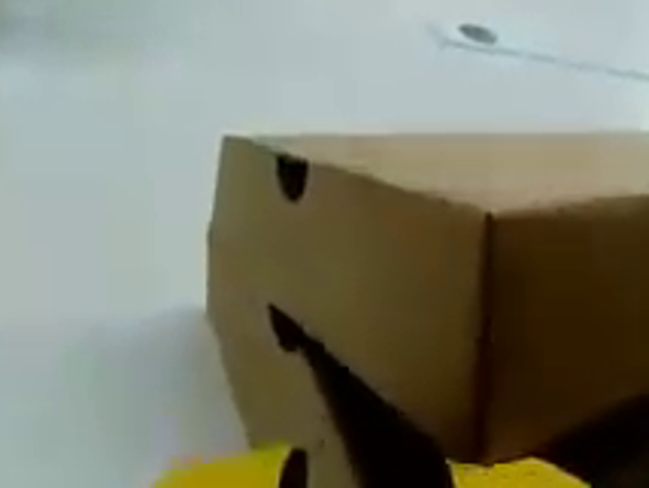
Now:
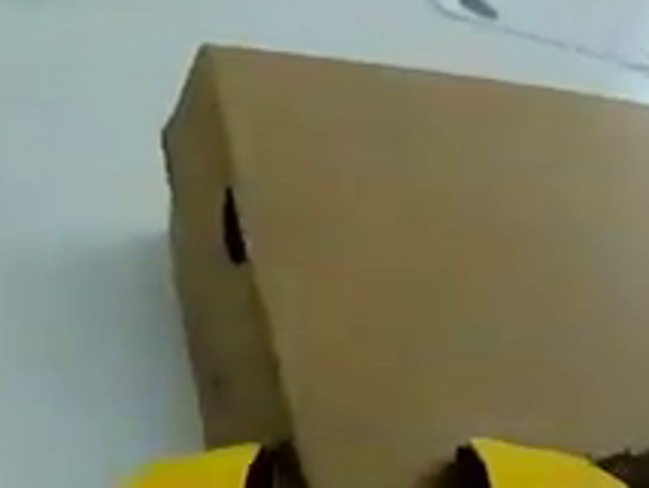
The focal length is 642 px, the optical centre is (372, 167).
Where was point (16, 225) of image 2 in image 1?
[94, 234]
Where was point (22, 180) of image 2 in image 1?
[96, 199]
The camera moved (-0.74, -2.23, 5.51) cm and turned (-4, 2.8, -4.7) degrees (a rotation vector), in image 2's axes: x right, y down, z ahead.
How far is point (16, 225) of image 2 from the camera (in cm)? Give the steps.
Match in image 1: (94, 234)
Lens distortion: too large to triangulate
Depth by eye ~ 22.6 cm
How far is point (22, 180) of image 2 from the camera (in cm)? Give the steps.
Match in image 1: (96, 199)
Lens distortion: too large to triangulate
Depth by eye ~ 24.3 cm
